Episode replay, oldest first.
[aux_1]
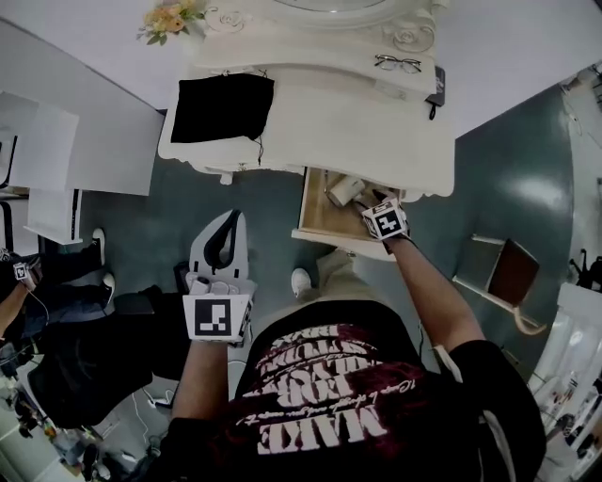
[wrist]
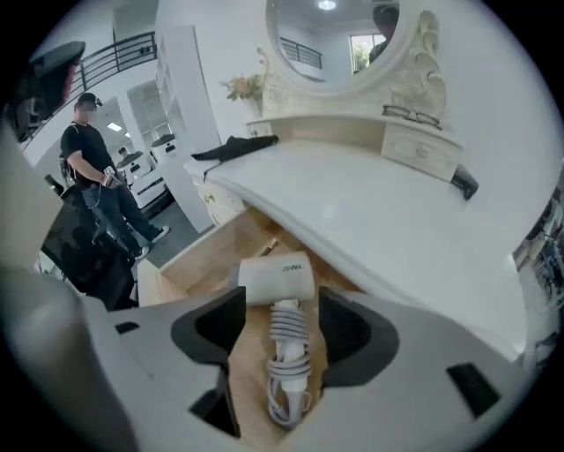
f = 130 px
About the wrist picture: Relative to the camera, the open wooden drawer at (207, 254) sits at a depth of 0.231 metres.
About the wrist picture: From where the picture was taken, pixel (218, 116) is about 0.829 metres away.
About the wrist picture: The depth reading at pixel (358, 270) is 0.097 metres.
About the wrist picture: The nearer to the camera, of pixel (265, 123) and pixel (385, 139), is pixel (385, 139).
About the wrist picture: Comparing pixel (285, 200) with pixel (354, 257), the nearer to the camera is pixel (354, 257).
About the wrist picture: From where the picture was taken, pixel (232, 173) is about 0.267 metres away.
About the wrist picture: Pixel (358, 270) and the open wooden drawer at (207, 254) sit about 0.245 metres from each other.
